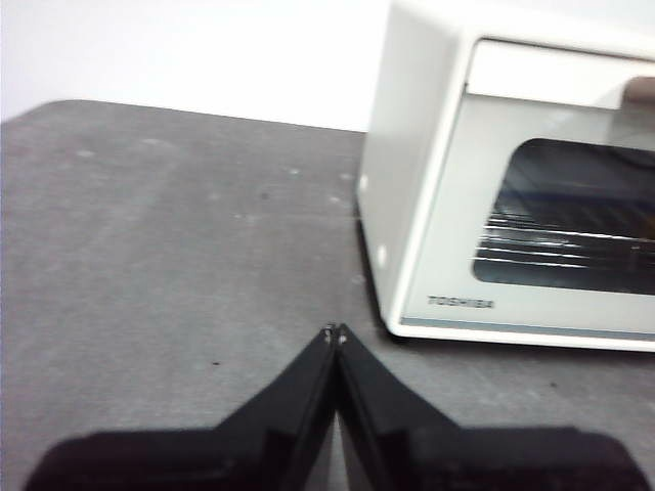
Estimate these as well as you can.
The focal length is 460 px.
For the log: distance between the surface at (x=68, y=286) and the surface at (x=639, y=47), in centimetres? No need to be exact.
36 cm
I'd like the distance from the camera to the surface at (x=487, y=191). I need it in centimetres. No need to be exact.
24 cm
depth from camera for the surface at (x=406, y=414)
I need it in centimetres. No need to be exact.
8 cm
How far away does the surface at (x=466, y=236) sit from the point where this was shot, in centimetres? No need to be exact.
26 cm
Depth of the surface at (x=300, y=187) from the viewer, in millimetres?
518 mm
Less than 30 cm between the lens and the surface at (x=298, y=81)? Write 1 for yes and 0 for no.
0
